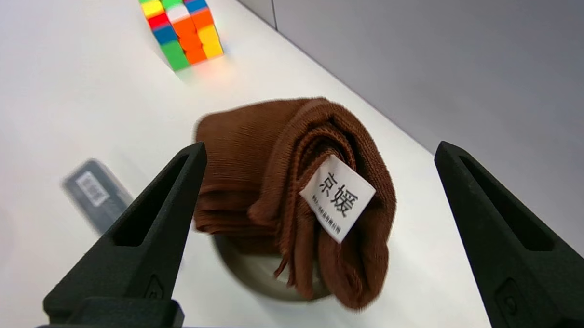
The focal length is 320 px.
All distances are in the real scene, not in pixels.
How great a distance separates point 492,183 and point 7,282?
0.338m

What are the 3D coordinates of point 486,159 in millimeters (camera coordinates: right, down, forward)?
(148, -3, 238)

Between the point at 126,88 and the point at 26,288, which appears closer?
the point at 26,288

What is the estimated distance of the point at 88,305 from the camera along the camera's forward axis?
61 mm

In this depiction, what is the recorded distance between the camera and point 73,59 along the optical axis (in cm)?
35.2

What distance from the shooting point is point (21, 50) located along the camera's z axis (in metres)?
0.358

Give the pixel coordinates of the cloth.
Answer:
[290,191]

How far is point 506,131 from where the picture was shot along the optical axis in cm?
20.8

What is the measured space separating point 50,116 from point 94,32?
0.121 m

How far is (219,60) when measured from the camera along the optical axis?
0.347m

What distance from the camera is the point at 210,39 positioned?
12.70 inches

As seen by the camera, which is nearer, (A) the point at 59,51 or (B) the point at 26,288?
(B) the point at 26,288

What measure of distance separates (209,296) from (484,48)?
25.2 cm

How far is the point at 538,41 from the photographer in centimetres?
15.7

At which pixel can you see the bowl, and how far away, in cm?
(252,274), 20.4 cm

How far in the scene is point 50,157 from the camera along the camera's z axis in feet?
0.976

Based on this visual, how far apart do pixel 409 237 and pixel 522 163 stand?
0.097 m

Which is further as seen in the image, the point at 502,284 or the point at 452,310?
the point at 452,310

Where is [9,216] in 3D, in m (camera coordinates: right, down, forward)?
(-0.247, 0.046, 0.272)
